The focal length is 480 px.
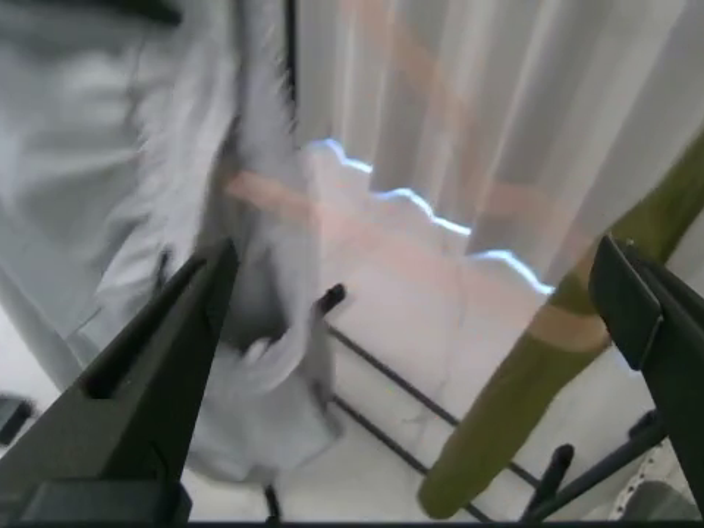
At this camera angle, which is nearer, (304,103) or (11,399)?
(11,399)

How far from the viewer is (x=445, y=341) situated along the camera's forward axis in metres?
1.312

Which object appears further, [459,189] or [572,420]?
[459,189]

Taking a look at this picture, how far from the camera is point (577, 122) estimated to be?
1.106 meters

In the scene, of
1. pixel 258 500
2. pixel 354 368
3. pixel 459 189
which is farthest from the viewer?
pixel 459 189

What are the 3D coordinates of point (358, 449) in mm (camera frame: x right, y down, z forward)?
(18, 429, 1101)

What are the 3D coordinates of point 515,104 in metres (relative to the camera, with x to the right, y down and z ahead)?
(0.421, -0.409, 1.186)

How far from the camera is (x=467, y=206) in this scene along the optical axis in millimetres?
1512

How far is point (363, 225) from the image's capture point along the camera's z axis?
1.586 m

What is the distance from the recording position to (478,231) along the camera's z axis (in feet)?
4.837

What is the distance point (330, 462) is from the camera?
3.534ft

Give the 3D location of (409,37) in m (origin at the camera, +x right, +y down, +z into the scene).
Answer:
(0.162, -0.626, 1.293)

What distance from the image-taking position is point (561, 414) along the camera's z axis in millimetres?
1185

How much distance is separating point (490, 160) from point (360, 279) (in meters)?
0.518

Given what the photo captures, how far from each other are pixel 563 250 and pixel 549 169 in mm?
248

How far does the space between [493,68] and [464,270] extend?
1.977ft

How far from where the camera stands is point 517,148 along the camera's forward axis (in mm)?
1255

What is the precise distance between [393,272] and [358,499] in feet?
2.177

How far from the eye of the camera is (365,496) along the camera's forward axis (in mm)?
1032

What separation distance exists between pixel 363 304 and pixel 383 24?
79.9 centimetres

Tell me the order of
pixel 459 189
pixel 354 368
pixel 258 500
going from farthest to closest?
pixel 459 189 → pixel 354 368 → pixel 258 500

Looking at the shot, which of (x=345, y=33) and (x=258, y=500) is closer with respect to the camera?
(x=258, y=500)

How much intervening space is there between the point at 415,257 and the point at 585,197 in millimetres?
536
